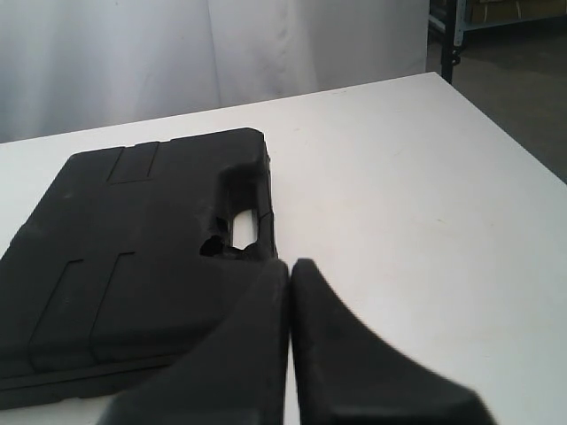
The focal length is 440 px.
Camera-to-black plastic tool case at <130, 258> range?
Around 12.5 inches.
